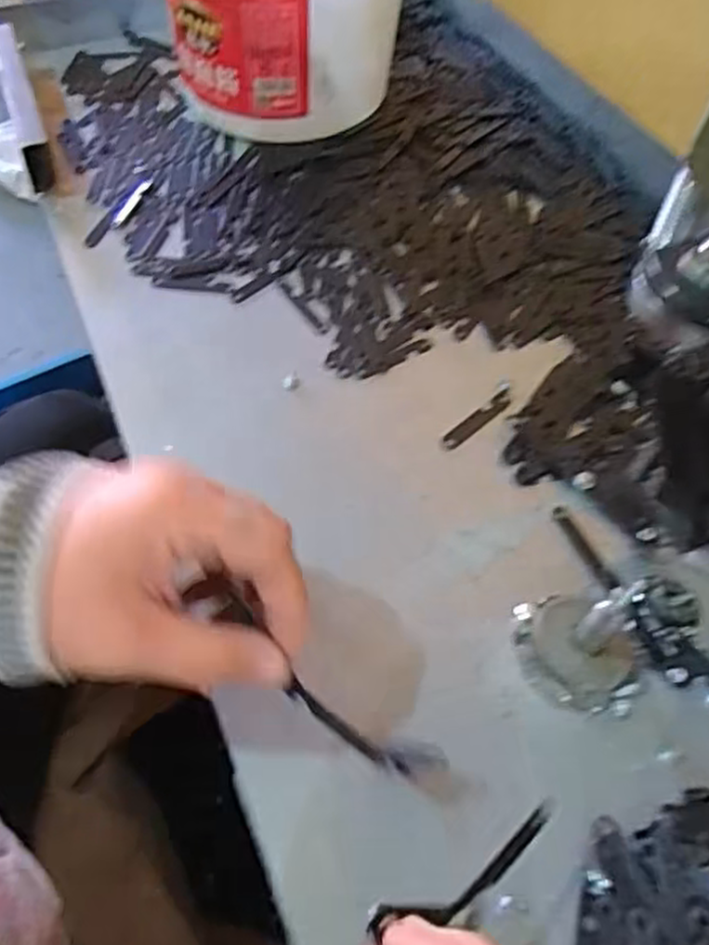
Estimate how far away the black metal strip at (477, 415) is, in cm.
40.1
